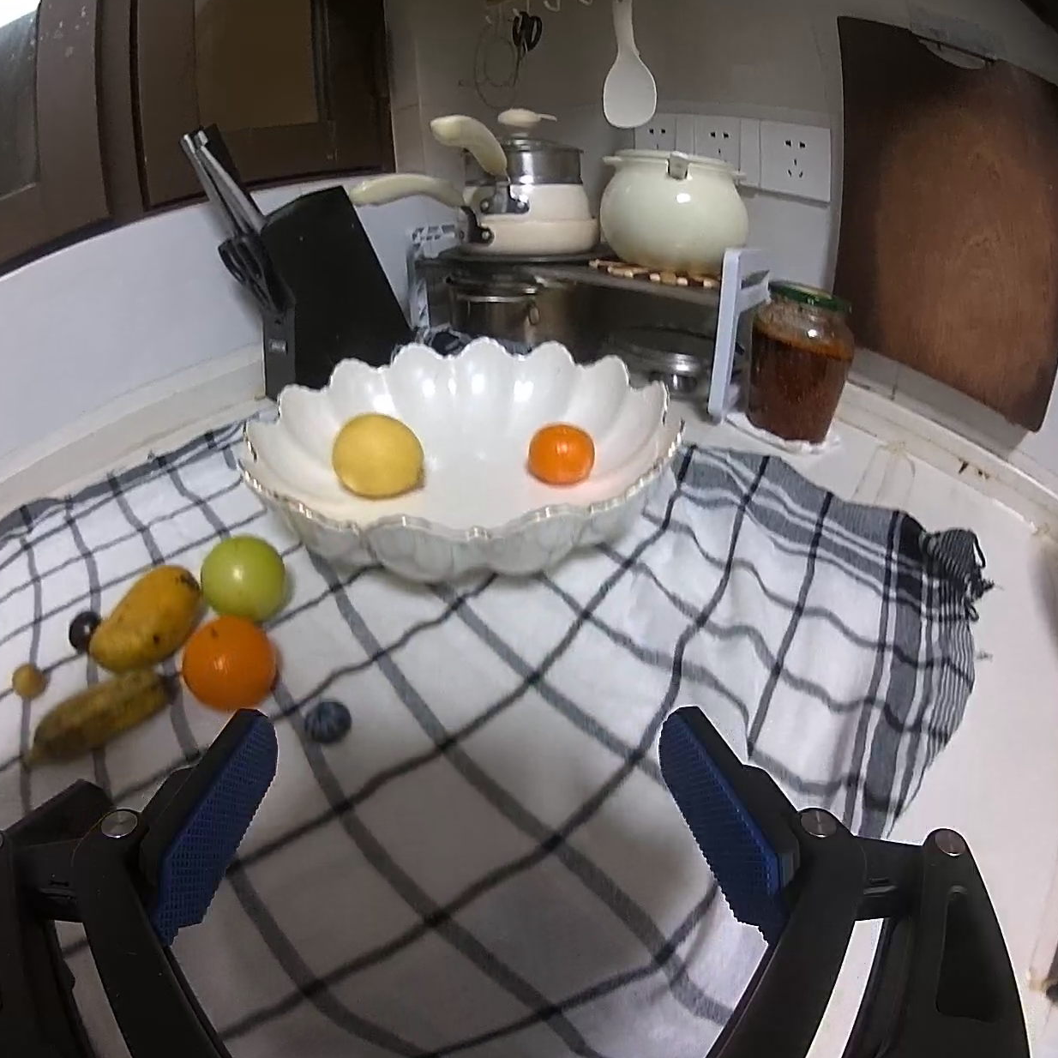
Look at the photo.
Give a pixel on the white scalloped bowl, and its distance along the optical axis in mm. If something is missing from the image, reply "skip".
598,516, 245 millimetres

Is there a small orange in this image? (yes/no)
Yes

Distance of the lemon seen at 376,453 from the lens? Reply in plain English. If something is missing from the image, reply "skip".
Somewhere near 329 millimetres.

